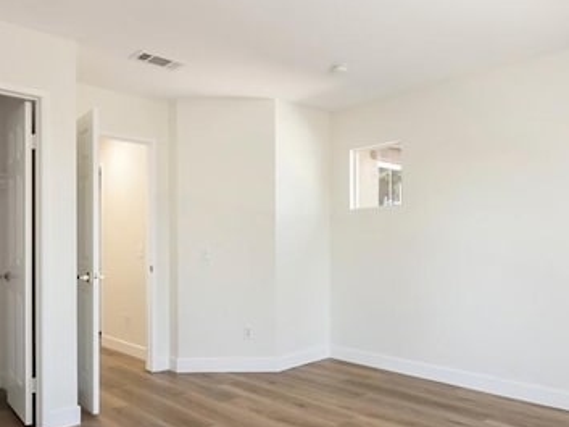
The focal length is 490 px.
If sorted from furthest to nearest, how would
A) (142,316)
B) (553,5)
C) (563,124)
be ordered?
(142,316)
(563,124)
(553,5)

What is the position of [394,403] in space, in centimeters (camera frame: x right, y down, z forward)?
(86, 149, 375)

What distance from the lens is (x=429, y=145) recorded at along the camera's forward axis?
14.8ft

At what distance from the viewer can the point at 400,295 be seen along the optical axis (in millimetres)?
4679

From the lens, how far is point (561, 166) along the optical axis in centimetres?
366

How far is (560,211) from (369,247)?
1.83 meters

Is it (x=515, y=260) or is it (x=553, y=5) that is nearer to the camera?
(x=553, y=5)

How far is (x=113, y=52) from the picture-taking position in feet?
12.1

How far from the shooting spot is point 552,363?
3.63m

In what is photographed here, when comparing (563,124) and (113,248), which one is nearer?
(563,124)

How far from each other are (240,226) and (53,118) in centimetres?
200

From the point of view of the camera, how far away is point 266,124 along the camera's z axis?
4.89 metres

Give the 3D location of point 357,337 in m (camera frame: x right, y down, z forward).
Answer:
(0.76, 1.30, 5.06)

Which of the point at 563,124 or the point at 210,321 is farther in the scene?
the point at 210,321

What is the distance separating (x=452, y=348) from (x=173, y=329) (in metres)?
2.64

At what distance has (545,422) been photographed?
3293 millimetres

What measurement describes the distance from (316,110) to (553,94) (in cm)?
234

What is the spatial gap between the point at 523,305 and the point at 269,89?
2870 mm

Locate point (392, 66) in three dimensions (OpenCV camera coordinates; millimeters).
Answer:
(883, -1189, 4028)

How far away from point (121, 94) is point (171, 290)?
1.93 metres

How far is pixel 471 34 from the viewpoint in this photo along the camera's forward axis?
341 cm

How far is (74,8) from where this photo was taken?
119 inches

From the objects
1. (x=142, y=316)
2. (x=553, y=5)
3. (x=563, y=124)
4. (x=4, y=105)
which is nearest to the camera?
(x=553, y=5)
